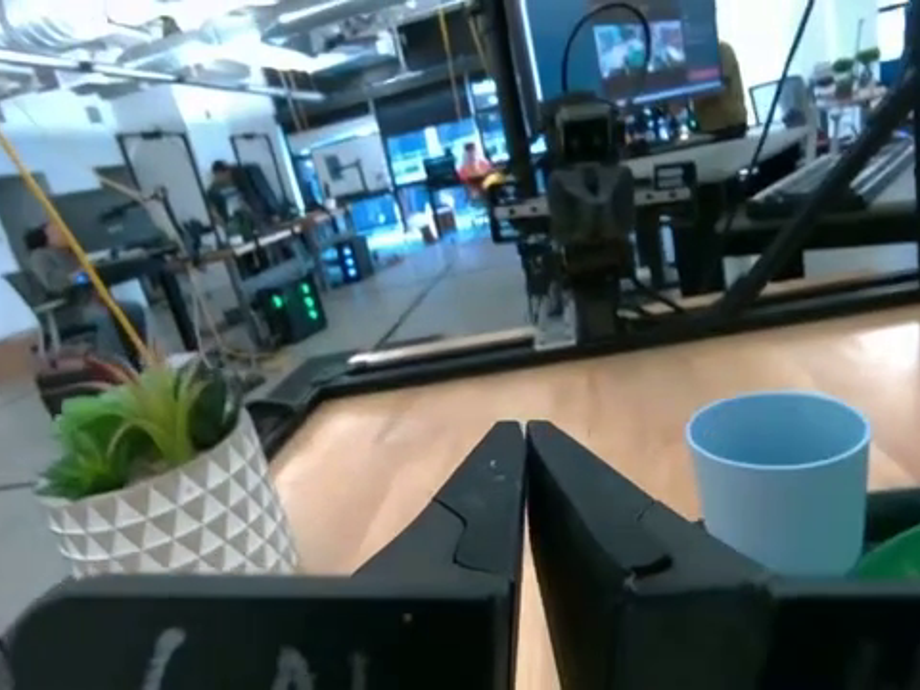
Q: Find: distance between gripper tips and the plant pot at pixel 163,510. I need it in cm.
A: 30.3
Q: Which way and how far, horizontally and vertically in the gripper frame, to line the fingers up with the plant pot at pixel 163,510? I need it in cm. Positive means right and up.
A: (-17.9, -14.6)
